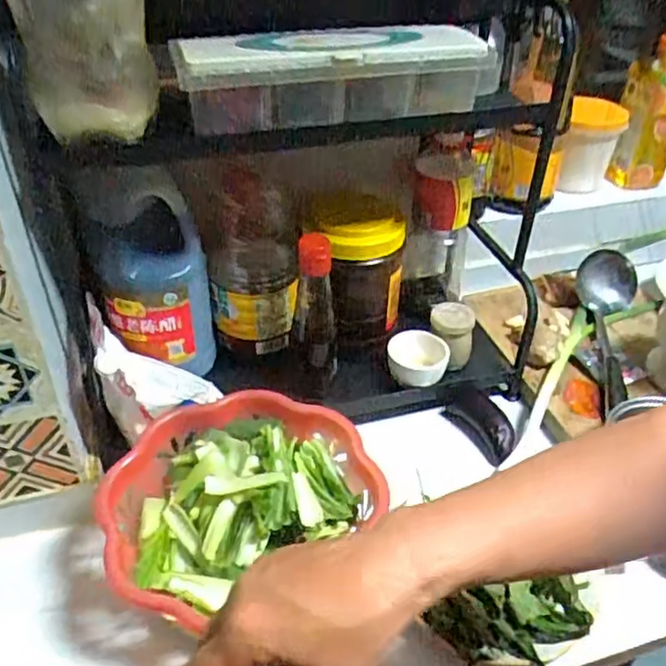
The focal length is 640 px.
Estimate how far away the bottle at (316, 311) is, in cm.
71.2
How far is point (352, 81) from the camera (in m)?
0.54
